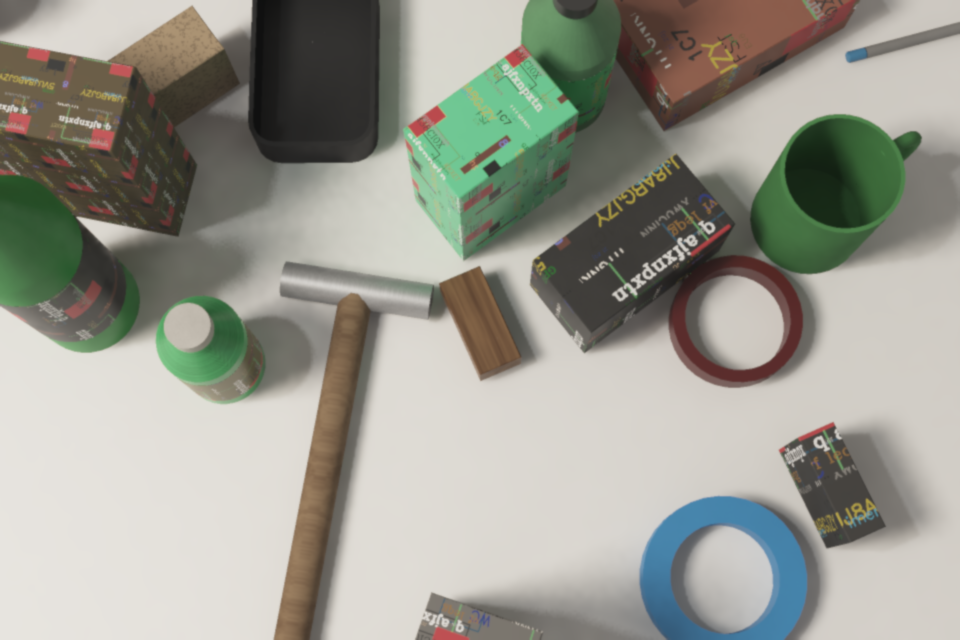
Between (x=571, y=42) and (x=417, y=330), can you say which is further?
(x=417, y=330)

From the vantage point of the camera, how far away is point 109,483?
3.301 feet

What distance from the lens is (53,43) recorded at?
1.081 meters

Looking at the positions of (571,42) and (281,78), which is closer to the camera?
(571,42)

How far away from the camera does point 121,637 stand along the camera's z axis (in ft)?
3.222

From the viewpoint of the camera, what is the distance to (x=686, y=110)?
3.420ft

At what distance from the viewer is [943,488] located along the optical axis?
1.001m

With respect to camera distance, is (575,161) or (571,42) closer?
(571,42)

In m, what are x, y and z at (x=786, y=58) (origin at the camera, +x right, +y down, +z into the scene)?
(0.235, -0.201, 1.067)

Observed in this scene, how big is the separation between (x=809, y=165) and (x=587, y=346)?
22.1cm

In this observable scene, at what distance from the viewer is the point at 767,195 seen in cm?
98.2

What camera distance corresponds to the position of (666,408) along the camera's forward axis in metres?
1.015

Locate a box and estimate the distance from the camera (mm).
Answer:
[491, 151], 896 mm

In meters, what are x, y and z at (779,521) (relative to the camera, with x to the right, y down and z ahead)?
(0.210, 0.141, 0.973)

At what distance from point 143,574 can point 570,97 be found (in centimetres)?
45.6

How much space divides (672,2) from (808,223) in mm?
206

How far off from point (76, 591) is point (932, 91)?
0.739 m

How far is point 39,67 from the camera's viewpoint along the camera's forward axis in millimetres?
873
